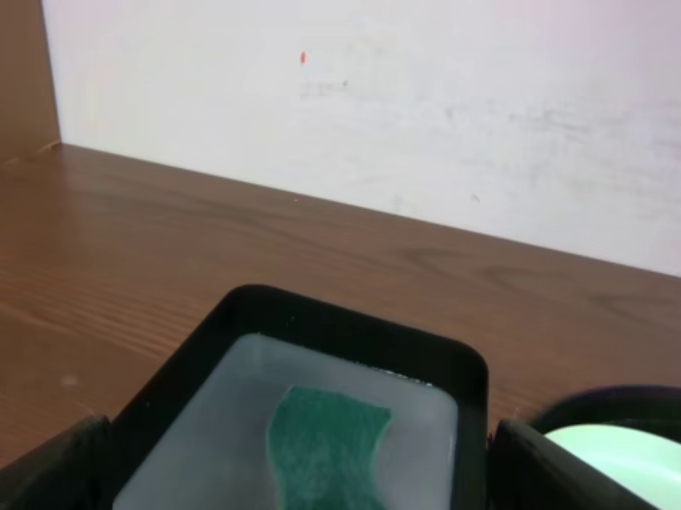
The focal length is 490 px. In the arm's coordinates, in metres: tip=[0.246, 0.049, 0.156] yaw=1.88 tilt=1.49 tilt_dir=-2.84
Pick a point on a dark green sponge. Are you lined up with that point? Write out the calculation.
Dark green sponge: at (327, 428)
Where the gripper would land if it went straight down: below the image
Offset right in the image ≈ 0.031 m
Offset up in the image ≈ 0.126 m
Image right, in the arm's axes = (cos(yaw), sin(yaw)) = (cos(1.88), sin(1.88)) = (-0.304, 0.953)
Image up, in the arm's axes = (-sin(yaw), cos(yaw)) = (-0.953, -0.304)
Move = offset right · image right + offset up · image up = 0.031 · (-0.304, 0.953) + 0.126 · (-0.953, -0.304) = (-0.130, -0.009) m
Goal = tip + move = (0.246, 0.049) + (-0.130, -0.009) = (0.116, 0.040) m
Distance to move = √((-0.130)² + (-0.009)²) = 0.130 m
Lined up (within 0.02 m)? 0.130 ≥ 0.02, so no
